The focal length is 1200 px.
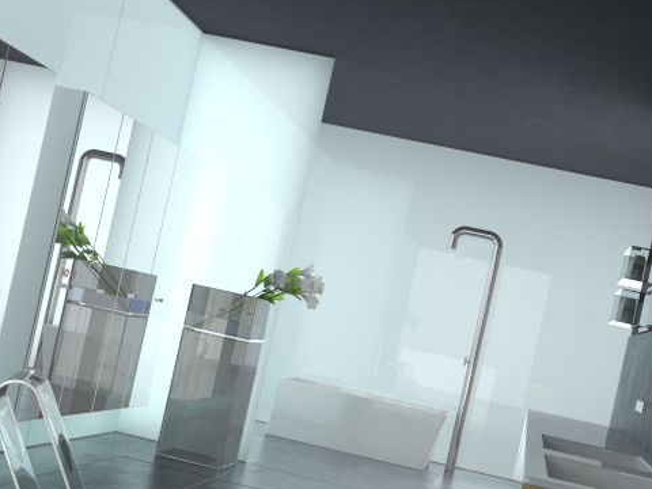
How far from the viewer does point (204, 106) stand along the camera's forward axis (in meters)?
11.3

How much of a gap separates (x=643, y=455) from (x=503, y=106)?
5.45m

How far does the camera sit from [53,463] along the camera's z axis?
8.74m

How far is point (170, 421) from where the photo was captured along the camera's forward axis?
10.2 meters

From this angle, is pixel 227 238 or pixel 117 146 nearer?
pixel 117 146

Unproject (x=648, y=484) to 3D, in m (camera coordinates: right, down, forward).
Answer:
(1.44, 1.07, 5.27)

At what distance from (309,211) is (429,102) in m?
3.16

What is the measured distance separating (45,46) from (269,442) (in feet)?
19.5

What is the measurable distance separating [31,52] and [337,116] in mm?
6661

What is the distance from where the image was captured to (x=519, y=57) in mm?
9556

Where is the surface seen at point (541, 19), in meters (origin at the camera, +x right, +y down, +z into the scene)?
(1.49, -1.55, 8.35)

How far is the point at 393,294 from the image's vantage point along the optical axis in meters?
14.7

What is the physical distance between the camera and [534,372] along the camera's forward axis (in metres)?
14.3

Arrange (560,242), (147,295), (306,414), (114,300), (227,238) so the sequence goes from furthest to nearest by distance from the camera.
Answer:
(560,242)
(306,414)
(227,238)
(147,295)
(114,300)

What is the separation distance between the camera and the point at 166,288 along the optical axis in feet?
34.3

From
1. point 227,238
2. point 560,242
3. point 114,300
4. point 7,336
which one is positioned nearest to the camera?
point 7,336

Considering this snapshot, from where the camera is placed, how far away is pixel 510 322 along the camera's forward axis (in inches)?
567

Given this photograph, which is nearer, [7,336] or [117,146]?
[7,336]

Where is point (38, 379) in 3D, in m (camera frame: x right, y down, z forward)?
(-1.44, 0.68, 6.10)

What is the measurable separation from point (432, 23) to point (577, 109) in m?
2.37

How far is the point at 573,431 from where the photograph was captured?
7.76 metres

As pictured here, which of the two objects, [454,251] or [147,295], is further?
[454,251]

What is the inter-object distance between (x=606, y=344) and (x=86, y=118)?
808 centimetres
